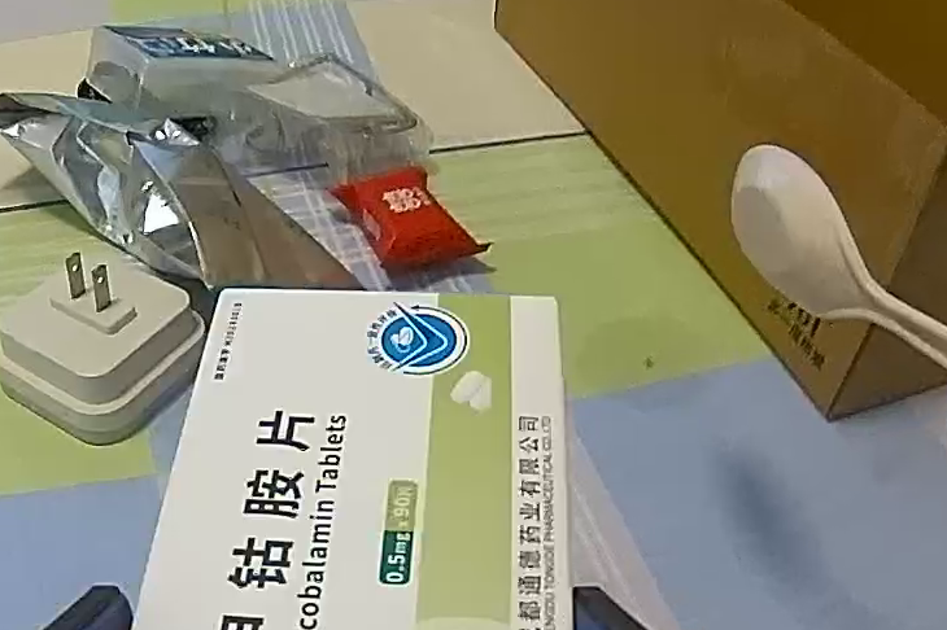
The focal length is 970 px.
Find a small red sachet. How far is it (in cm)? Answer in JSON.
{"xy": [414, 232], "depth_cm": 38.3}
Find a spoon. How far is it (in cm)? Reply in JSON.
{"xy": [795, 237], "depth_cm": 20.5}
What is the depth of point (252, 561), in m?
0.152
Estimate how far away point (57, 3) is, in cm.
57.5
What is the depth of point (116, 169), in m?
0.365
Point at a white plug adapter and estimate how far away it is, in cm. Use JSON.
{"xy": [96, 344], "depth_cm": 32.1}
